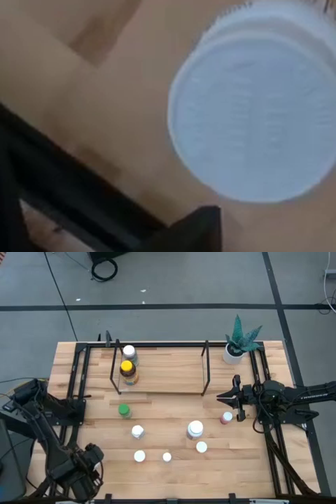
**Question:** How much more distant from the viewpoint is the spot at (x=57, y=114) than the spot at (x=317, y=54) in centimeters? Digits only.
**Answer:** 14

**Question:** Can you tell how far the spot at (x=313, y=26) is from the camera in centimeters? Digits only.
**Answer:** 13

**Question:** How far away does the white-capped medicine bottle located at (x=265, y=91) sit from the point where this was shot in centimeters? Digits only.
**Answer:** 13

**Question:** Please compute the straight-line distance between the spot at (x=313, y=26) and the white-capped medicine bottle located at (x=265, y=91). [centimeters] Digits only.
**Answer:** 2

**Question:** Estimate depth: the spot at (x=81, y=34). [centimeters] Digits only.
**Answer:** 24

